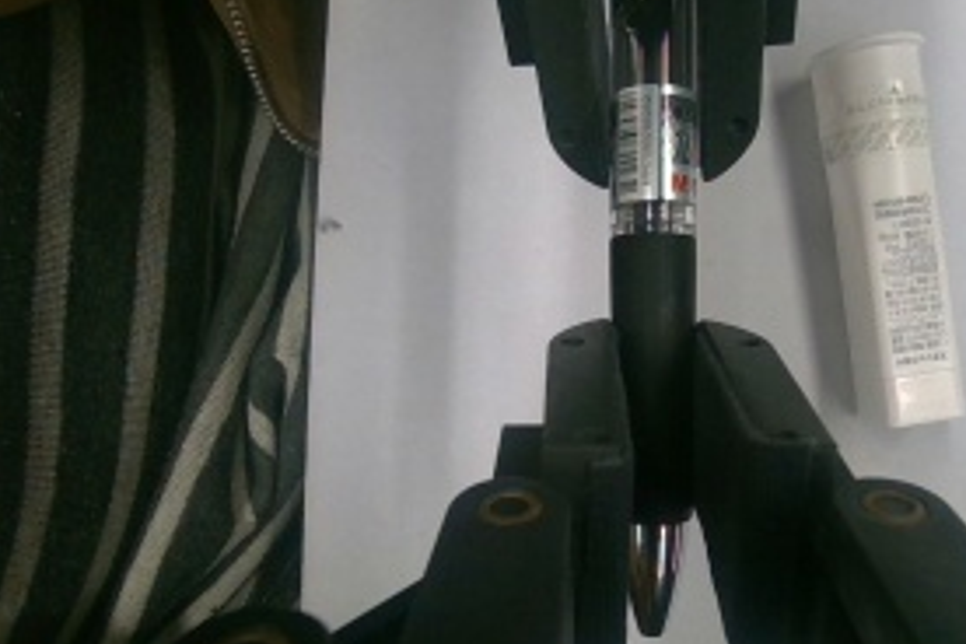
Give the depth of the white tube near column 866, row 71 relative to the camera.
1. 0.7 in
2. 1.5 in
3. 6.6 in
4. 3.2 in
3.
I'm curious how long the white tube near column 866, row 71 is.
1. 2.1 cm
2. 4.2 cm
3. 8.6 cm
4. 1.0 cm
3.
